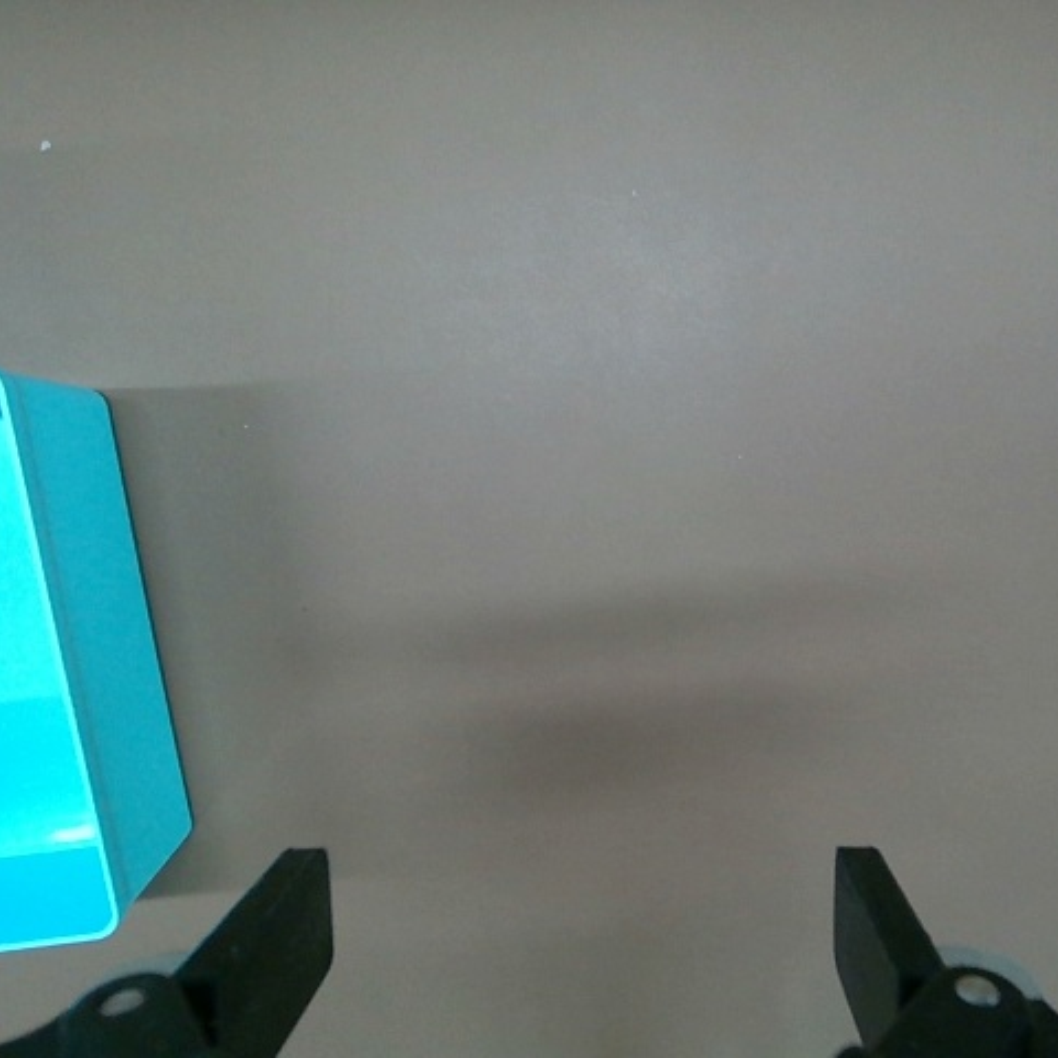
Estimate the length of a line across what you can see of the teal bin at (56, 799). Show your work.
Actual span ~ 31.8 cm
Opposite edges: (59, 386), (59, 942)
Apparent span = 942 - 386 = 556 px
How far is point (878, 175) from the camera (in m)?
0.516
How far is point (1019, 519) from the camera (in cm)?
54.8
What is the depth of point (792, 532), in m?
0.548
